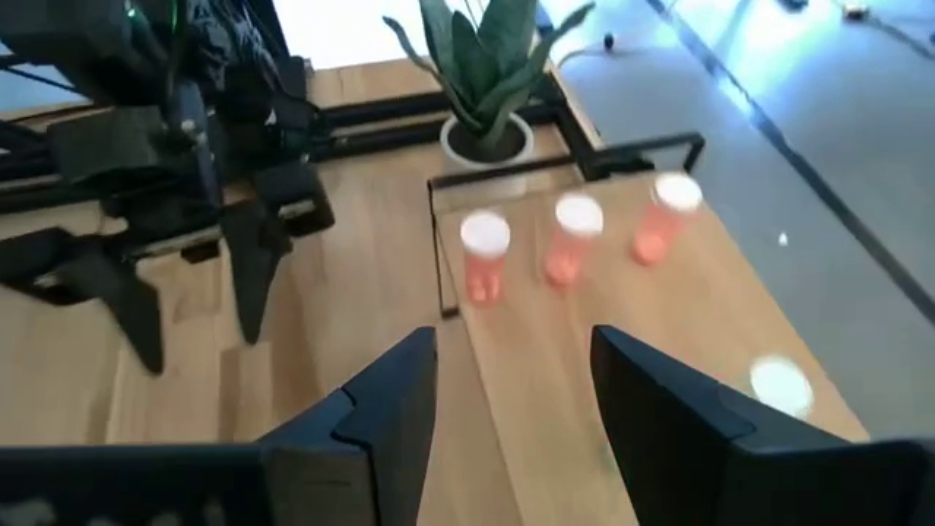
Query: Tapping the pink bottle @ (x=677, y=190) on its left side as the camera sees it: will that move the pink bottle @ (x=677, y=190) away from the pink-red medicine bottle @ (x=485, y=228)?
Result: Yes.
Query: Were this image turned on its side clockwise, would the pink bottle @ (x=677, y=190) be shown above or below the pink-red medicine bottle @ (x=485, y=228)?
Result: Below.
